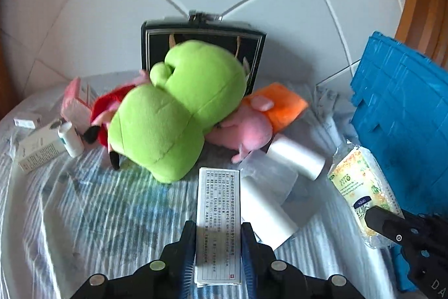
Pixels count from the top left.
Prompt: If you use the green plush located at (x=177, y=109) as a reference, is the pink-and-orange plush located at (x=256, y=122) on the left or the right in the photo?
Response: right

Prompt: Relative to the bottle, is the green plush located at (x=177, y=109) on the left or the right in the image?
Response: right

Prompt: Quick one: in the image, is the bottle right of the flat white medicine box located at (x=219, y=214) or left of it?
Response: left

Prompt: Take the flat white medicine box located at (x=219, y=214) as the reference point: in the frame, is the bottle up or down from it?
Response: up

